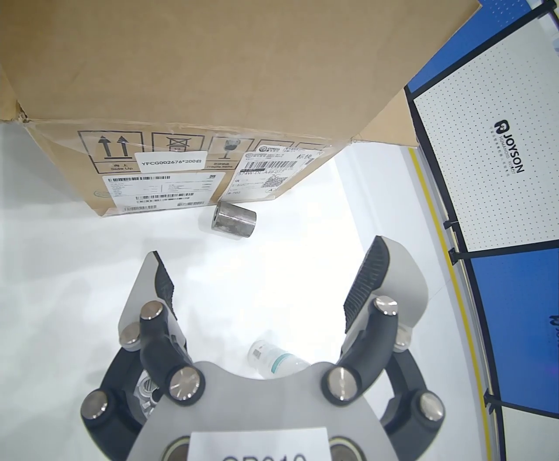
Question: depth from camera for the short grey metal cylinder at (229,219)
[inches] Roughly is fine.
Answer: 10 inches

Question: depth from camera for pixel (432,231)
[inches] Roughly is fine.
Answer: 67 inches

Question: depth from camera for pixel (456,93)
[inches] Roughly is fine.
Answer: 61 inches

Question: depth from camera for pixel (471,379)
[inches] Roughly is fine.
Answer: 63 inches

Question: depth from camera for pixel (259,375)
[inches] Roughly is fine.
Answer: 11 inches

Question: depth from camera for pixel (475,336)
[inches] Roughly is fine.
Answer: 68 inches

